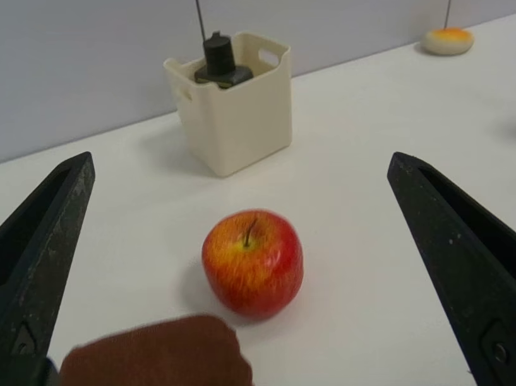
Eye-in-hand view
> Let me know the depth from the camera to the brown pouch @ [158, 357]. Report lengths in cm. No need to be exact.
about 25 centimeters
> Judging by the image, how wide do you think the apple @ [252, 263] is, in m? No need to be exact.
about 0.07 meters
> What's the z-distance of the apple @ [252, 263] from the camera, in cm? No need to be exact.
about 29 centimeters
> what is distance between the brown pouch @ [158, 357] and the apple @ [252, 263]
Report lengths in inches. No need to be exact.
about 4 inches
